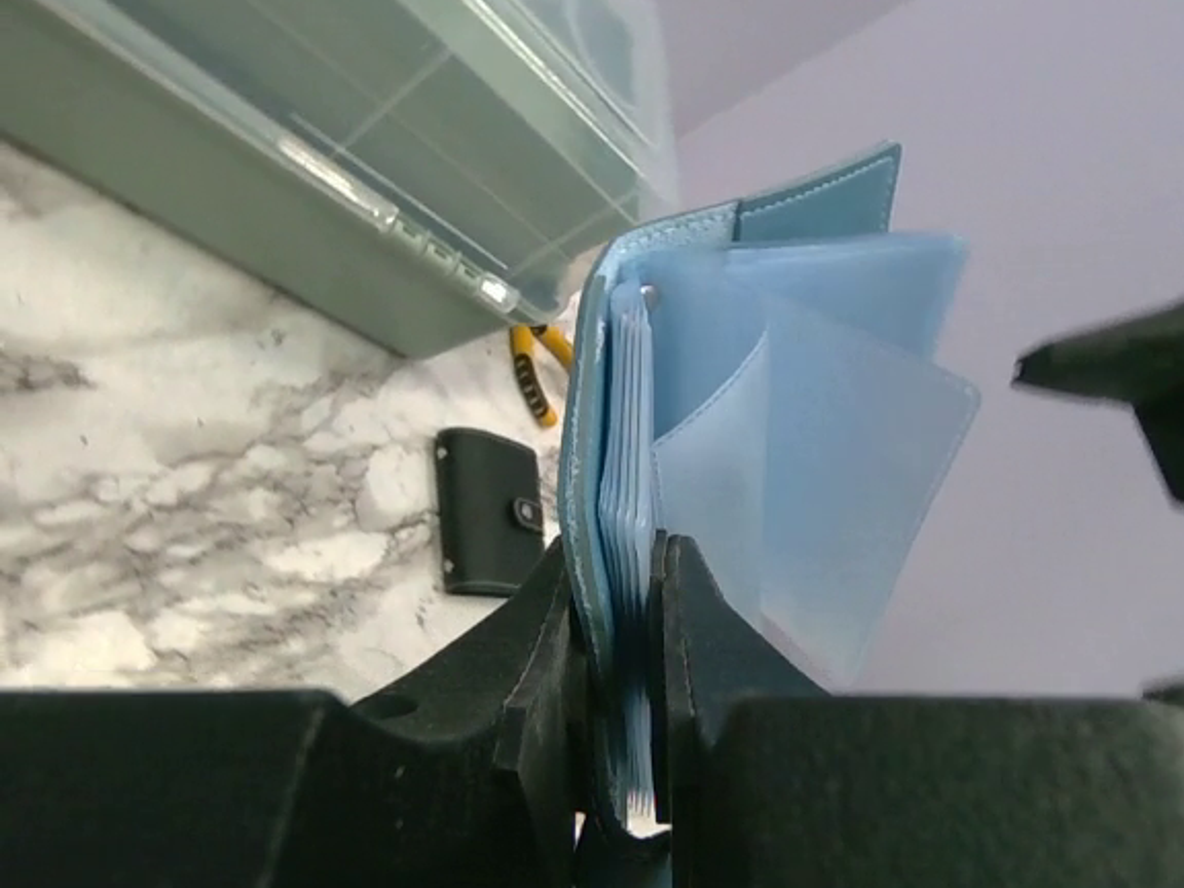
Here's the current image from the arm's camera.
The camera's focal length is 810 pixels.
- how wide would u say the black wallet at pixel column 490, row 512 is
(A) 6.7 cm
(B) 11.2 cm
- (A)
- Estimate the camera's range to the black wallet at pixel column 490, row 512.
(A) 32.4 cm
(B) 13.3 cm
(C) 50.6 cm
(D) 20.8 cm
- (C)
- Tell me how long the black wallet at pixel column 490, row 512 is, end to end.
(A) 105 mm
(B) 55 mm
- (A)
